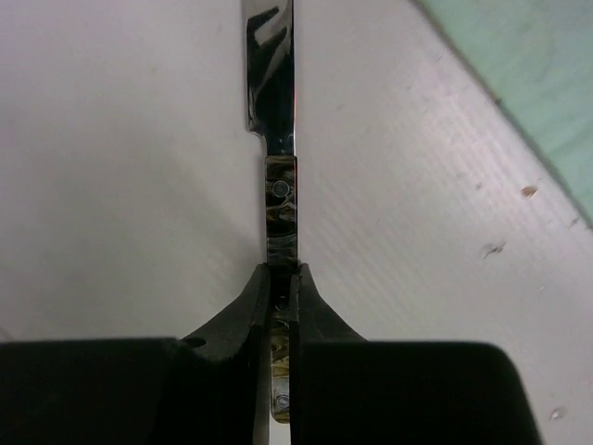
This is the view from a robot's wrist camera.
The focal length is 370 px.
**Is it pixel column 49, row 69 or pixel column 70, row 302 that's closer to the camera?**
pixel column 49, row 69

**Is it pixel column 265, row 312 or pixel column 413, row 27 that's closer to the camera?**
pixel column 265, row 312

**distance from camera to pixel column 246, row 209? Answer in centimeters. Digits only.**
14.5

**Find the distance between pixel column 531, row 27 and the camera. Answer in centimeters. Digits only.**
12.8

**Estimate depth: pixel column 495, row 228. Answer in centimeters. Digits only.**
14.6

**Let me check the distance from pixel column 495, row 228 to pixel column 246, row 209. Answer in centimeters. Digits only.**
10.0

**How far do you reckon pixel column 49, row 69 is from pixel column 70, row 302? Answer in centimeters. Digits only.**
9.2

